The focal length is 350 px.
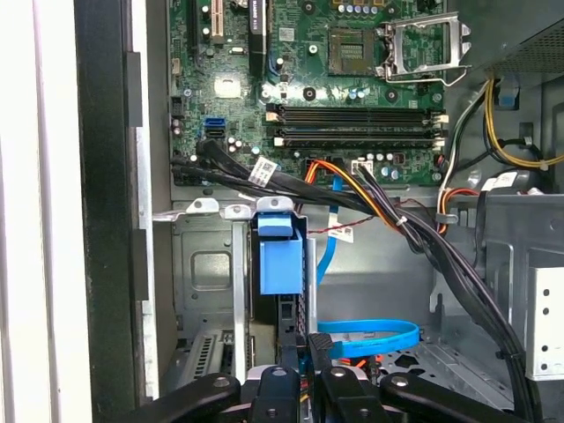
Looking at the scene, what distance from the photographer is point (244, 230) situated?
0.172 meters

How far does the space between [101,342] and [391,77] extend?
0.297 meters

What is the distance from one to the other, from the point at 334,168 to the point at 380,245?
0.354ft

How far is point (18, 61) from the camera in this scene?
30.2 centimetres

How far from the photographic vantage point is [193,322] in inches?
12.56

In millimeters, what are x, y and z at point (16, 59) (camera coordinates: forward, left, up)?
(302, 230, 136)

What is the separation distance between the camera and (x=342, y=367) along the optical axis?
0.118 metres

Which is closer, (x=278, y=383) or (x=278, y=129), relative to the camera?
(x=278, y=383)

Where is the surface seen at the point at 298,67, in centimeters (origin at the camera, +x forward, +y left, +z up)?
(30.5, -1.6, 13.0)

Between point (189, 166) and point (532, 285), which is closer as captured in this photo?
point (532, 285)

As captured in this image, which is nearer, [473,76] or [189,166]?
[189,166]

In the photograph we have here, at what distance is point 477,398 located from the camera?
230 millimetres

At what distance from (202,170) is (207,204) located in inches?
3.76

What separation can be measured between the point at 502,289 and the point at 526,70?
186 mm

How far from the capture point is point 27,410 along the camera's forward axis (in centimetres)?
31.6

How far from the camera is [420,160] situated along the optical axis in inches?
12.55

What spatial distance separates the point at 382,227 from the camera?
0.337 m
